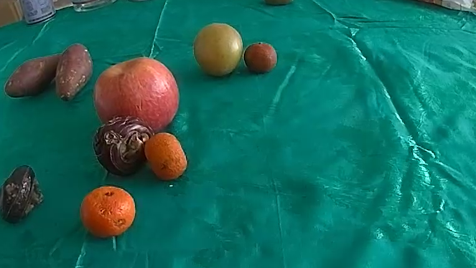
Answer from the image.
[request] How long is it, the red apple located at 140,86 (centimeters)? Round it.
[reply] about 7 cm
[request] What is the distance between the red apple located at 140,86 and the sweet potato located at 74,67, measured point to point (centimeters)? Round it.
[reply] about 14 cm
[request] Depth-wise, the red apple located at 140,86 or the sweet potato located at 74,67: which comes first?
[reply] the red apple
